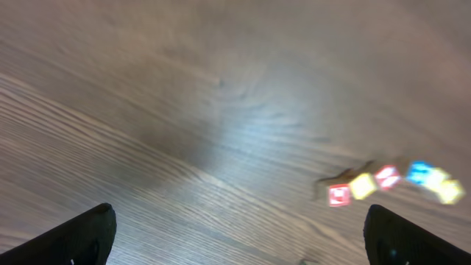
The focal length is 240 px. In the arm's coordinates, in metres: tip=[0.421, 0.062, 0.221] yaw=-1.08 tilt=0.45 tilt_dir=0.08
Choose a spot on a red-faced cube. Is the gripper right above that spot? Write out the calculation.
Red-faced cube: pixel (339, 191)
Going straight down, the gripper lands at: (203, 150)
Gap right in the picture: about 0.182 m
Gap up in the picture: about -0.054 m
Picture right, in the arm's axes = (cos(yaw), sin(yaw)) = (cos(-1.08), sin(-1.08)) = (0.471, -0.882)
Picture up, in the arm's axes = (-sin(yaw), cos(yaw)) = (0.882, 0.471)
Move = gap right * picture right + gap up * picture up = 0.182 * (0.471, -0.882) + (-0.054) * (0.882, 0.471) = (0.038, -0.186) m
Goal = tip + move = (0.421, 0.062) + (0.038, -0.186) = (0.459, -0.124) m
Length of the move = sqrt(0.038^2 + (-0.186)^2) = 0.190 m
Lined up (within 0.02 m)? 0.190 >= 0.02, so no
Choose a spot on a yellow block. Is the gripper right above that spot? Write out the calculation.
Yellow block: pixel (363, 187)
Going straight down, the gripper lands at: (203, 150)
Gap right in the picture: about 0.219 m
Gap up in the picture: about -0.051 m
Picture right, in the arm's axes = (cos(yaw), sin(yaw)) = (cos(-1.08), sin(-1.08)) = (0.471, -0.882)
Picture up, in the arm's axes = (-sin(yaw), cos(yaw)) = (0.882, 0.471)
Move = gap right * picture right + gap up * picture up = 0.219 * (0.471, -0.882) + (-0.051) * (0.882, 0.471) = (0.058, -0.217) m
Goal = tip + move = (0.421, 0.062) + (0.058, -0.217) = (0.479, -0.155) m
Length of the move = sqrt(0.058^2 + (-0.217)^2) = 0.225 m
Lined up (within 0.02 m)? 0.225 >= 0.02, so no
